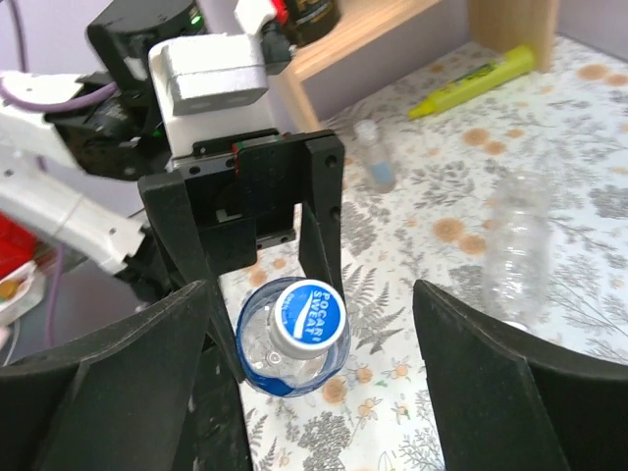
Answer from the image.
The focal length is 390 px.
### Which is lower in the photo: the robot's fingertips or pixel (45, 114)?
In the photo, the robot's fingertips appear lower than pixel (45, 114).

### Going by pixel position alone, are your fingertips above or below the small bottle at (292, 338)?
In the shot, the fingertips are above the small bottle at (292, 338).

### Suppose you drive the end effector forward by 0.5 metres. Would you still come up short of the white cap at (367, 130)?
Nope

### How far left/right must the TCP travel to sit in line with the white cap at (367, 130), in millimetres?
For the white cap at (367, 130): 72 millimetres to the right.

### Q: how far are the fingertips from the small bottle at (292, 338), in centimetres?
2.2 centimetres.

